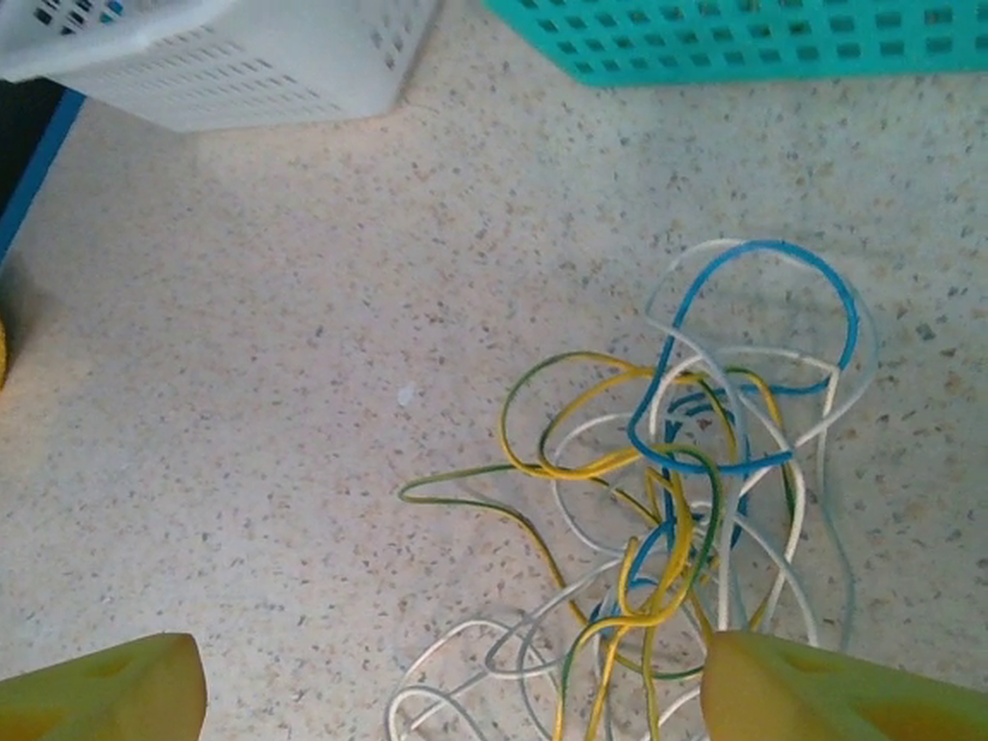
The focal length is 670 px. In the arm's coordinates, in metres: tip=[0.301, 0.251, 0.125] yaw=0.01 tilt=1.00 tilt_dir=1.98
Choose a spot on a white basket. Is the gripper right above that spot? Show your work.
White basket: at (186, 64)
Where the gripper would land: (661, 692)
Offset right in the picture ≈ -0.152 m
Offset up in the picture ≈ 0.259 m
Picture right, in the arm's axes = (cos(yaw), sin(yaw)) = (cos(0.01), sin(0.01)) = (1.000, 0.010)
Picture up, in the arm's axes = (-sin(yaw), cos(yaw)) = (-0.010, 1.000)
Move = offset right · picture right + offset up · picture up = -0.152 · (1.000, 0.010) + 0.259 · (-0.010, 1.000) = (-0.155, 0.257) m
Target = tip + move = (0.301, 0.251) + (-0.155, 0.257) = (0.146, 0.508) m
Distance to move = √((-0.155)² + 0.257²) = 0.300 m
Lined up (within 0.02 m)? 0.300 ≥ 0.02, so no
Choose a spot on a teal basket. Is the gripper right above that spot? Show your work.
Teal basket: at (604, 42)
Where the gripper would land: (661, 692)
Offset right in the picture ≈ 0.020 m (as if seen from straight overhead; perspective puts the point's pixel left of the landing spot)
Offset up in the picture ≈ 0.194 m
Picture right, in the arm's axes = (cos(yaw), sin(yaw)) = (cos(0.01), sin(0.01)) = (1.000, 0.010)
Picture up, in the arm's axes = (-sin(yaw), cos(yaw)) = (-0.010, 1.000)
Move = offset right · picture right + offset up · picture up = 0.020 · (1.000, 0.010) + 0.194 · (-0.010, 1.000) = (0.018, 0.194) m
Target = tip + move = (0.301, 0.251) + (0.018, 0.194) = (0.319, 0.445) m
Distance to move = √(0.018² + 0.194²) = 0.195 m
Lined up (within 0.02 m)? 0.195 ≥ 0.02, so no
